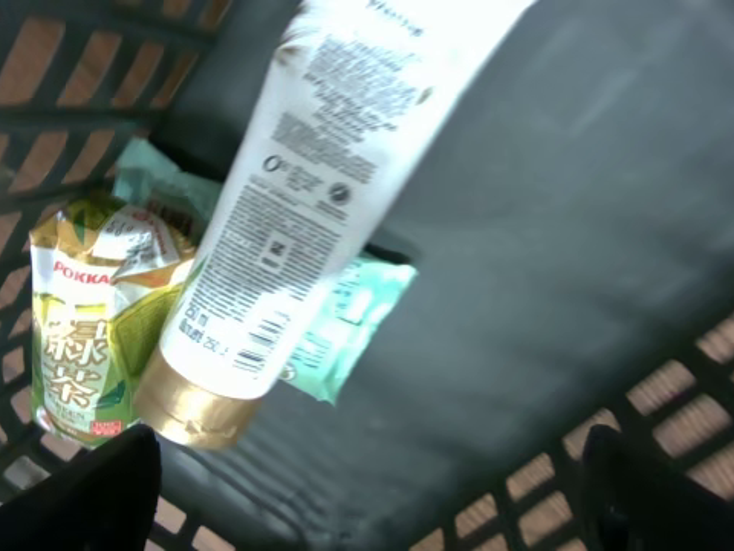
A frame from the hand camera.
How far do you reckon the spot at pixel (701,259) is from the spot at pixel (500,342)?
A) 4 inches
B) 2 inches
A
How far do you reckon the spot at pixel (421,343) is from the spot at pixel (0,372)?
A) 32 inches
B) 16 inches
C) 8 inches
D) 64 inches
C
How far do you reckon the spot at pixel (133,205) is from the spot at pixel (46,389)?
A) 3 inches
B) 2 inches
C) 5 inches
A
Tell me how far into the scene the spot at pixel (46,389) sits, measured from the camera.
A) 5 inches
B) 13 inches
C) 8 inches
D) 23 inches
C
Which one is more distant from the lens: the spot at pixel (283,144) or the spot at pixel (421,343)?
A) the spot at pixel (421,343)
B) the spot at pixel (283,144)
A
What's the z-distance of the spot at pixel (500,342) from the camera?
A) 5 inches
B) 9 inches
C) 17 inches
B
